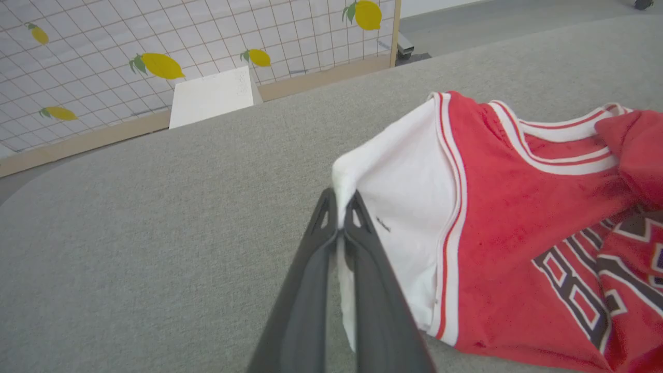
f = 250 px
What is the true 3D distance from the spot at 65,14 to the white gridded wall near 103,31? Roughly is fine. about 73 mm
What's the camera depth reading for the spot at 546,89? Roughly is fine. about 267 mm
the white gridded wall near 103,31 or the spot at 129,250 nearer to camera the spot at 129,250
